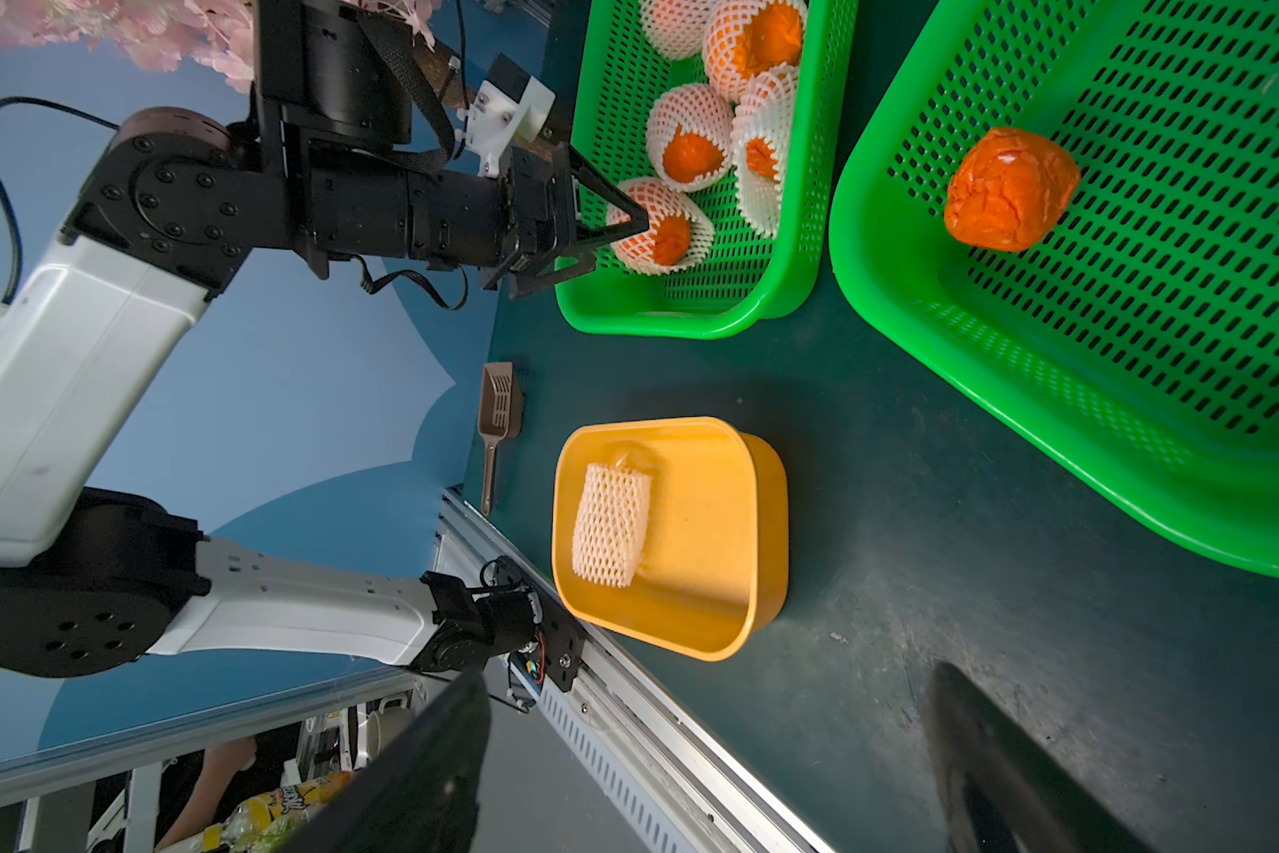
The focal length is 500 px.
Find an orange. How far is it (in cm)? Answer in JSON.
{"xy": [1018, 177], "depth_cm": 25.4}
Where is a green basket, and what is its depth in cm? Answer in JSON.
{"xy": [1187, 344], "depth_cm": 25.2}
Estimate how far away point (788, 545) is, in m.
0.397
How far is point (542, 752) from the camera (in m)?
0.592
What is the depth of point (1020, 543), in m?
0.295
